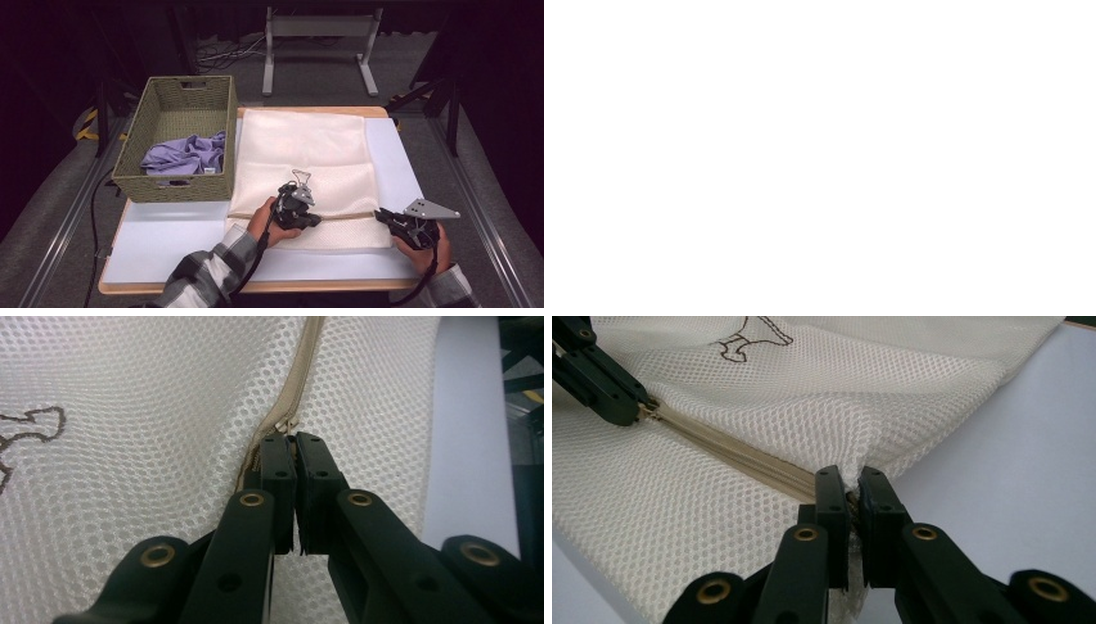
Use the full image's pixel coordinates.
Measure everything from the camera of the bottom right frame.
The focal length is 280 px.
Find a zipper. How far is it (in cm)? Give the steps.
Pixel: (739, 453)
Edge pixels: (729, 465), (741, 440)
Span in the image = √((741 − 729)² + (465 − 440)²) = 28 px
True span ≈ 1.6 cm
Depth = focal length × true span / span in the image = 280 × 1.6 / 28 = 16.0 cm
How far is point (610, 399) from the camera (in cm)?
16.6
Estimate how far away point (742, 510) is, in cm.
12.9
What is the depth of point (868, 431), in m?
0.121
